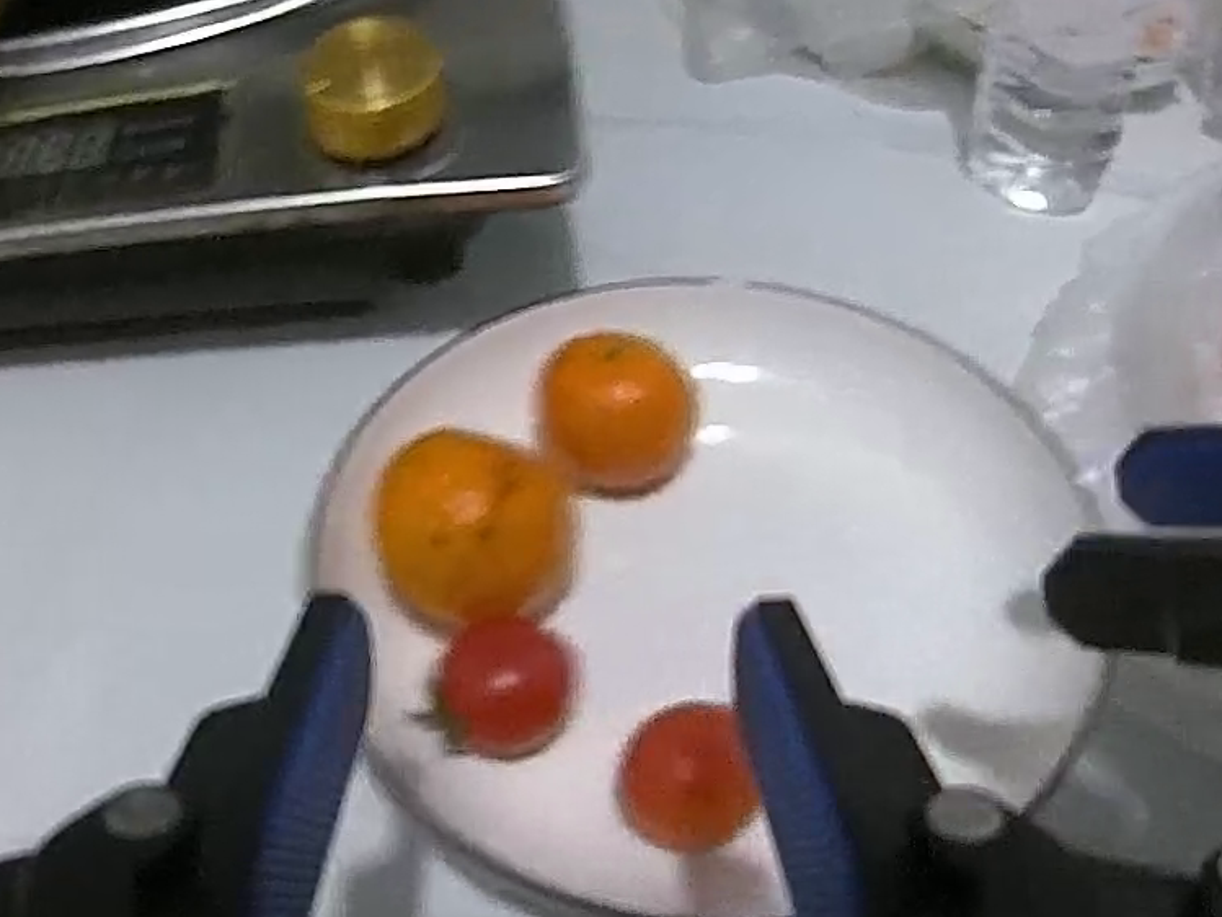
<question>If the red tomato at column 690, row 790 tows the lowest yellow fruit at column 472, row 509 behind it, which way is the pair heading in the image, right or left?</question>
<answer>right</answer>
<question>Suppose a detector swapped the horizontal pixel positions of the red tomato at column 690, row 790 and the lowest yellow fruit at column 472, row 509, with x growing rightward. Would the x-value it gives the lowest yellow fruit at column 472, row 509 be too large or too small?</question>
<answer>too large</answer>
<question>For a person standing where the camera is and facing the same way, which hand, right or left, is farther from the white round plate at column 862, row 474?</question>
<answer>left</answer>
